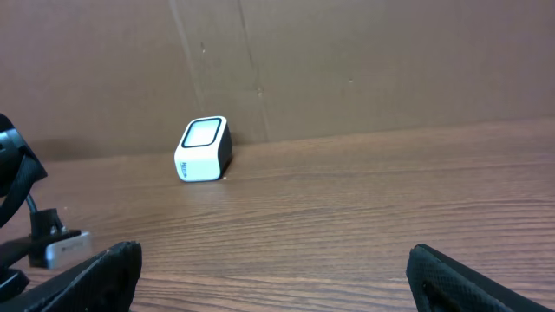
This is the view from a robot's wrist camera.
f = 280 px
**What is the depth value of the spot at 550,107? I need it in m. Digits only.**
0.52

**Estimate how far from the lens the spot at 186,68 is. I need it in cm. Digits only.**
62

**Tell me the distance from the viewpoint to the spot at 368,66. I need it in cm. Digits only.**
55

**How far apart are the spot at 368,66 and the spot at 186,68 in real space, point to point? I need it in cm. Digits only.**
39

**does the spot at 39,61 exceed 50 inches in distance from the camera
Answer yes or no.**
no

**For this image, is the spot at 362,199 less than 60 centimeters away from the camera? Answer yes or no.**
yes

